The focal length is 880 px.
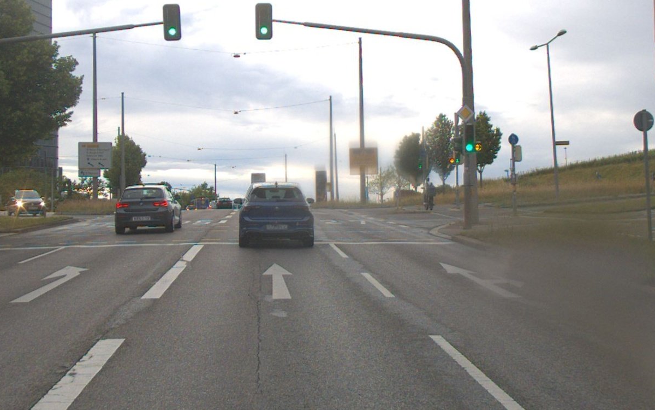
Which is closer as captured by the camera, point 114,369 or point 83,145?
point 114,369

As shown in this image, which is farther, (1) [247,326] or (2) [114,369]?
(1) [247,326]

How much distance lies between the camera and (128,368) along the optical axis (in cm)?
713

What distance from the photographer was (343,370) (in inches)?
285

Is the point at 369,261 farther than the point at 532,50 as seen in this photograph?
No

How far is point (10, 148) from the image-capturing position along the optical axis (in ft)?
109

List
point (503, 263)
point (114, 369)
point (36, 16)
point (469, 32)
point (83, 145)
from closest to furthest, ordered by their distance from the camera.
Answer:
point (114, 369) → point (503, 263) → point (469, 32) → point (36, 16) → point (83, 145)

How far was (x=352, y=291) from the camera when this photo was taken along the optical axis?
12.3m

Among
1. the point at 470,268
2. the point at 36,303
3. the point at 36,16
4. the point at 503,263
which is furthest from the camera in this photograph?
the point at 36,16

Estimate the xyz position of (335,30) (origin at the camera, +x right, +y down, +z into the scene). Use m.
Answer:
(0.26, -5.15, 27.31)

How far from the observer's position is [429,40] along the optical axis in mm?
27510

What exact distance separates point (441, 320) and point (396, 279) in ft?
12.4

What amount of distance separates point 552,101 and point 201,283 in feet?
122

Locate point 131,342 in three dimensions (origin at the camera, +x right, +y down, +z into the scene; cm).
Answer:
(-184, 122, 820)

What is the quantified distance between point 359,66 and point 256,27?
36831mm

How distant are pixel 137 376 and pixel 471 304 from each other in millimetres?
5392

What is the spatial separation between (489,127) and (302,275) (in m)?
51.3

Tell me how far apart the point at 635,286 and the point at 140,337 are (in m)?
6.90

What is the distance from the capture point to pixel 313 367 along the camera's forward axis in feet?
24.1

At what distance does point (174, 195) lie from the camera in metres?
28.0

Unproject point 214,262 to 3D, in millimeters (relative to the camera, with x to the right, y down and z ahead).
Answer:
(-2170, 1038, 16820)

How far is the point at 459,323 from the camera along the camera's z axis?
9544mm

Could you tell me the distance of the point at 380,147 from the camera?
205ft
